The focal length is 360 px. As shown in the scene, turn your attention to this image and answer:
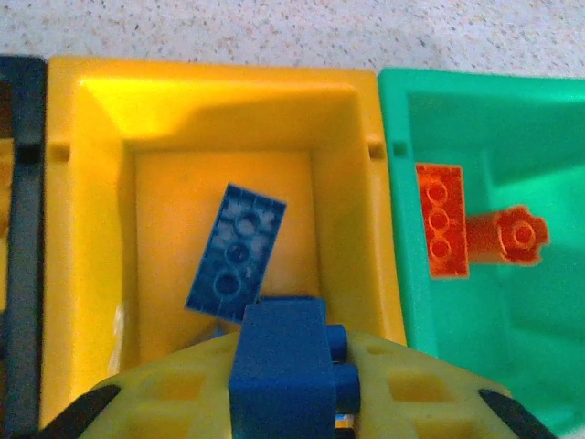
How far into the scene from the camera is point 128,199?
172mm

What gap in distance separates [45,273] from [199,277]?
2.74 inches

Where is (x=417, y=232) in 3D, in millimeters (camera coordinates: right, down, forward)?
(48, 5, 136)

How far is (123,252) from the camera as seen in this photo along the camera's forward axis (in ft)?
0.517

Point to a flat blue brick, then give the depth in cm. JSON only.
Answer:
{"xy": [236, 249], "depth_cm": 17.5}

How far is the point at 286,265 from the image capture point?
0.659 feet

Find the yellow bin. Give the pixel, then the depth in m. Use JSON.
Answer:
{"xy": [82, 229], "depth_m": 0.118}

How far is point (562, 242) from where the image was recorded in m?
0.186

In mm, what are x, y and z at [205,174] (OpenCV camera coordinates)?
(-49, -25, 198)

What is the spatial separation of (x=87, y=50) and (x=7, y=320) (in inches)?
6.17

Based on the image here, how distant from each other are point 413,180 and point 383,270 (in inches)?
1.46

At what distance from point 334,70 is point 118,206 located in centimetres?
10.8

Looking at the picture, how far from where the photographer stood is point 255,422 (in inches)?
2.61

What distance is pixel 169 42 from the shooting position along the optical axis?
8.15 inches

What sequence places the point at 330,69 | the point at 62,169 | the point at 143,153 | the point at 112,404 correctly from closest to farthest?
the point at 112,404
the point at 62,169
the point at 330,69
the point at 143,153

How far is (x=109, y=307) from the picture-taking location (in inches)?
5.39

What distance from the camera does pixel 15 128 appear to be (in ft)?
0.376

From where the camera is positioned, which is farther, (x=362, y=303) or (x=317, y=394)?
(x=362, y=303)

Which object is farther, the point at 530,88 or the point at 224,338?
the point at 530,88
